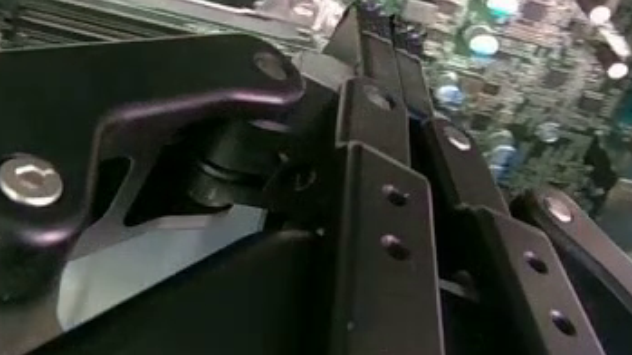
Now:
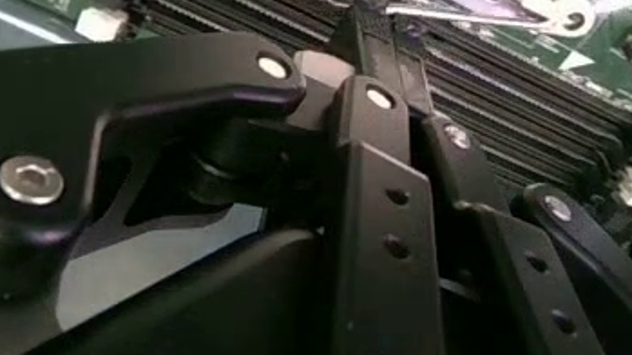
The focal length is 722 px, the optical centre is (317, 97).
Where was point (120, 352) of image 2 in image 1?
on the gripper
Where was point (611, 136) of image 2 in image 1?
hidden
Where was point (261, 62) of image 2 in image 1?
on the gripper
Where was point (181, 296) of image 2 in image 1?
on the gripper
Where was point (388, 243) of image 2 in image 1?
on the gripper
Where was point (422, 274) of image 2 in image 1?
on the gripper
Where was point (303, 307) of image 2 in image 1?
on the gripper
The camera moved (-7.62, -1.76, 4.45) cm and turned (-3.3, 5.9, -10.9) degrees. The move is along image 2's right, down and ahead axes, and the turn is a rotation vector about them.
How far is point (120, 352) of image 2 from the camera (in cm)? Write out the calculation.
Same point in image 1: it moves with the camera, so can't triangulate
Depth: about 6.3 cm
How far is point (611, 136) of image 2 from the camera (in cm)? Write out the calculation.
Same point in image 1: hidden, so can't triangulate
Depth: about 20.0 cm
